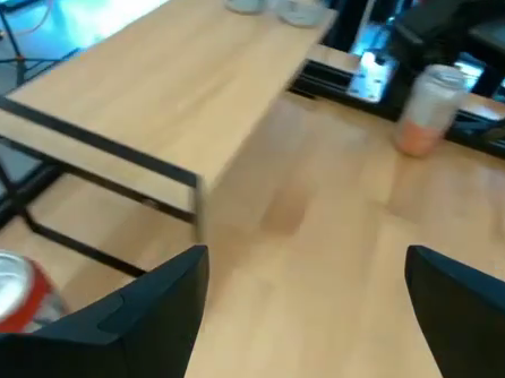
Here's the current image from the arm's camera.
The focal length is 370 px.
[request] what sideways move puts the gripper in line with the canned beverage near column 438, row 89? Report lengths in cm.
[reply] Right 20.6 centimeters
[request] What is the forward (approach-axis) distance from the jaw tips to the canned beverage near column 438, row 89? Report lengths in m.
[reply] 0.399 meters
